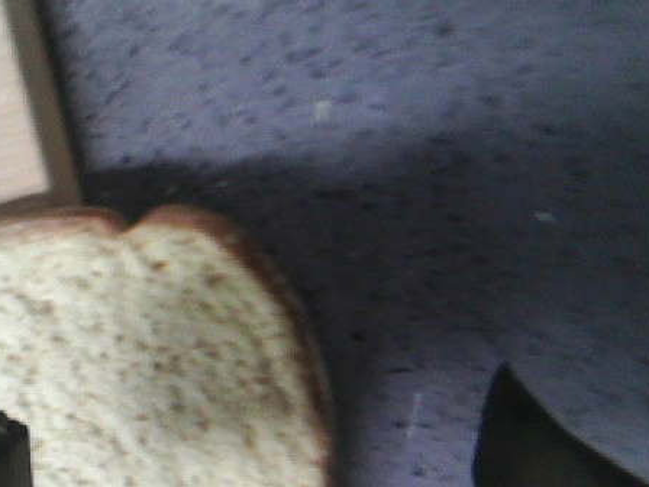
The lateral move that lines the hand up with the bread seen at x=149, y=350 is 2 centimetres left.
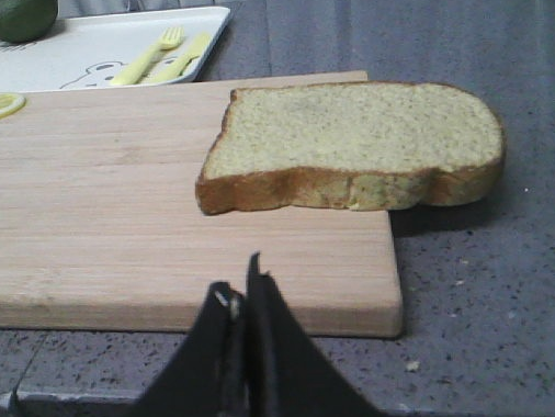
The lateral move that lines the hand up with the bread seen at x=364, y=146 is 6 centimetres right.
